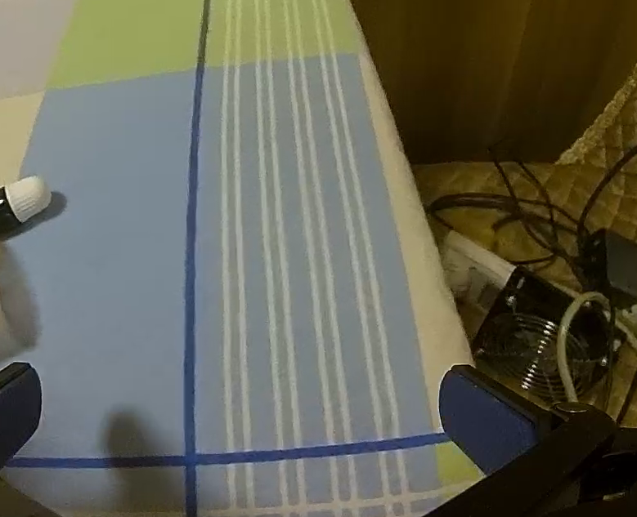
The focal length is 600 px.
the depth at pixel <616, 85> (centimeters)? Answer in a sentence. From the lens, pixel <616, 85> is about 71.8 cm away.
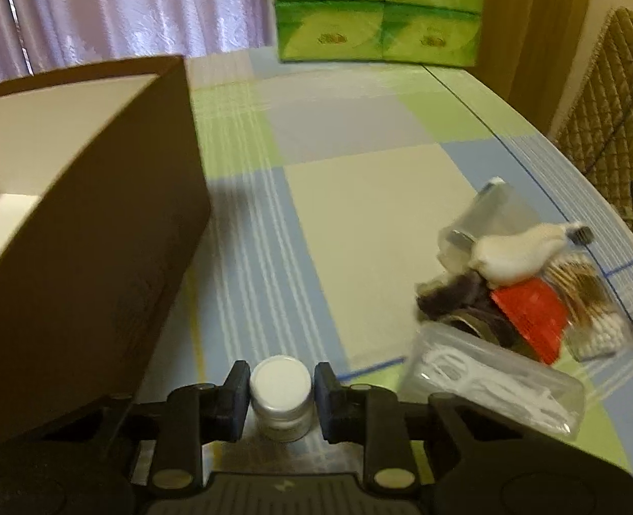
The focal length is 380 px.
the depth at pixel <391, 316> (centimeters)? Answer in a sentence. From the lens, pixel <391, 316> is about 21.5 cm away.
